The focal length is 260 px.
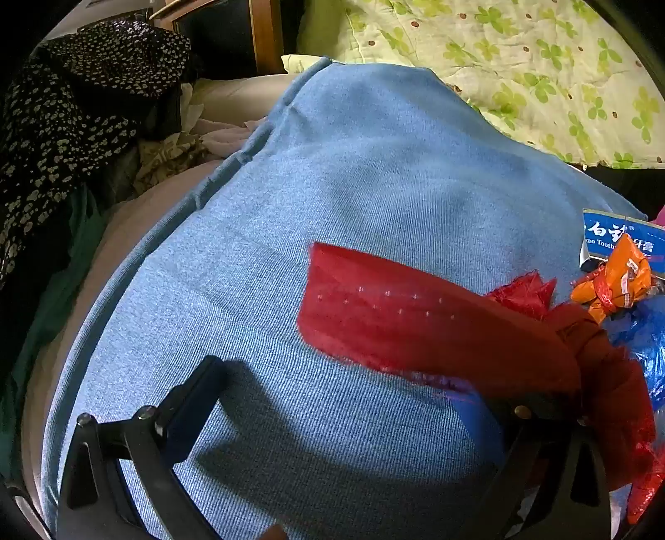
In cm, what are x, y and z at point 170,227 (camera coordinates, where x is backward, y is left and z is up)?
(-17.1, 12.9, 4.7)

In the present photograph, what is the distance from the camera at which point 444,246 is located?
0.476 ft

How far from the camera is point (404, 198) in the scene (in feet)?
0.581

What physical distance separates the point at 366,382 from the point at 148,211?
260mm

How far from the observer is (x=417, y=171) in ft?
0.678

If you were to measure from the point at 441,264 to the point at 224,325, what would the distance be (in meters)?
0.121

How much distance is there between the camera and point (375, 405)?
0.092 metres

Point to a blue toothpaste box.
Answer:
(602, 236)

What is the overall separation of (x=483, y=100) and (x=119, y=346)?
70.1 centimetres

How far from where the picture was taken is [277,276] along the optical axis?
134 mm

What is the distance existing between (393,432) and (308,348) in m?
0.051

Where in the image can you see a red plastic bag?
(395,324)

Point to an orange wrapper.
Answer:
(614, 283)

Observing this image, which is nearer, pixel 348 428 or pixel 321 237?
pixel 348 428

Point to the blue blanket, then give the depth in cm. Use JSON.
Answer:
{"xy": [332, 187], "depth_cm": 18.7}

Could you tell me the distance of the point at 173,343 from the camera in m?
0.111

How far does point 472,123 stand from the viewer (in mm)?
280

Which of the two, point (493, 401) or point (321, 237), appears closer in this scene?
point (493, 401)

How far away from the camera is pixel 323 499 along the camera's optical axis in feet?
0.227

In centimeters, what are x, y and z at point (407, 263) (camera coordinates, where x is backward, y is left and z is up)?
(-13.7, -4.2, 1.3)

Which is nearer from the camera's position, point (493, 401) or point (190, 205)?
point (493, 401)
